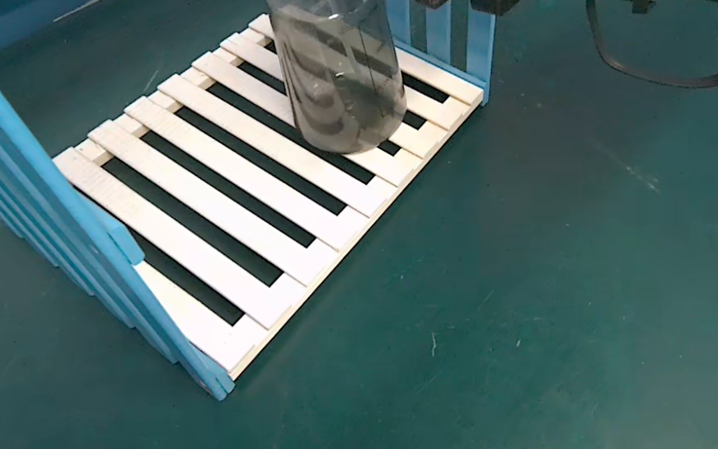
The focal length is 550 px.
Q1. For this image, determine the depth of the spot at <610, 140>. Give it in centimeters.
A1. The depth is 39.1 cm.

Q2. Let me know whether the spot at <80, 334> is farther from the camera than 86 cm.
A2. Nope.

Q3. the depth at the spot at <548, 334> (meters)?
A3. Somewhere near 0.318 m.

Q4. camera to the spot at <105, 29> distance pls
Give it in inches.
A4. Approximately 19.9 in.

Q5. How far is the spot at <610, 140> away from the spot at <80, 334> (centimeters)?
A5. Roughly 36.4 cm in a straight line.

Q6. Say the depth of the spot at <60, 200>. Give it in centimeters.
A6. Depth: 19.9 cm.

